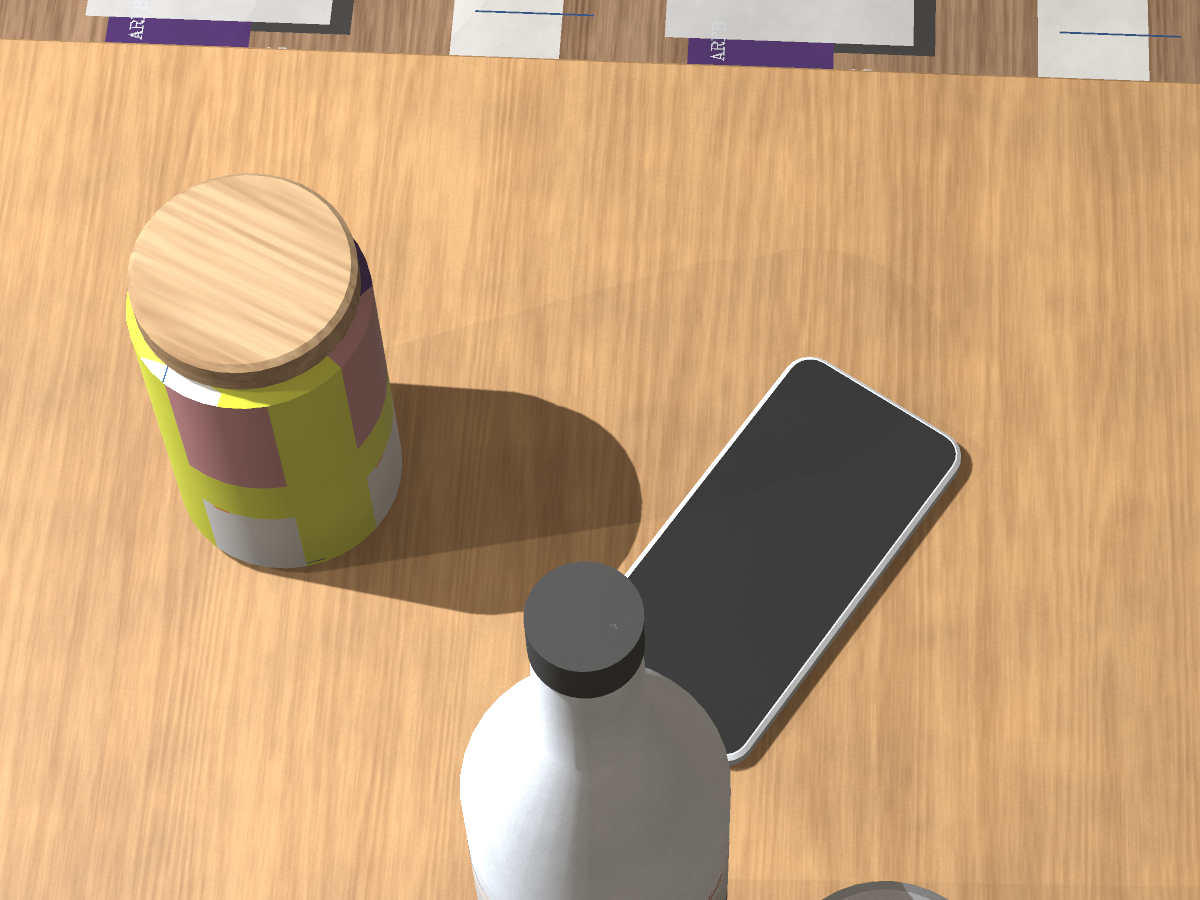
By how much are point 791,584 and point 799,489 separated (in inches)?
1.47

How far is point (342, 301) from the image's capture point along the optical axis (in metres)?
1.003

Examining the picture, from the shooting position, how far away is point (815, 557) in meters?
1.111

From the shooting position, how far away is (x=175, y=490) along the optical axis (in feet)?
3.734

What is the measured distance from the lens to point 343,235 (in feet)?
3.327

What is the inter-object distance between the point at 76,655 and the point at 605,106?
0.962ft

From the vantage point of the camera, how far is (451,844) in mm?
1074

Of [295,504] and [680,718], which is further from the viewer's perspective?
[295,504]

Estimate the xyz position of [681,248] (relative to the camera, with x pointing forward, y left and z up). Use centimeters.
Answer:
(117.9, -3.0, 7.5)

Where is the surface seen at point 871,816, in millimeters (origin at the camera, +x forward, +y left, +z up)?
(1075, -92, -125)

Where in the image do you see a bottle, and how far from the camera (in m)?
(595, 762), 0.828 m

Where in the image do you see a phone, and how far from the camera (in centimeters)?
(785,543), 111.4 centimeters

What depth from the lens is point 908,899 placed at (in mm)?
934

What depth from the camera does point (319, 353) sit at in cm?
100.4

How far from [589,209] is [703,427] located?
0.334 ft

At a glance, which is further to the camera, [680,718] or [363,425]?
[363,425]

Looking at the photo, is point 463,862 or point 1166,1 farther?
point 1166,1

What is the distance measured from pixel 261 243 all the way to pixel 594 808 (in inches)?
10.21

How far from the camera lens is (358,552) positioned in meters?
1.125
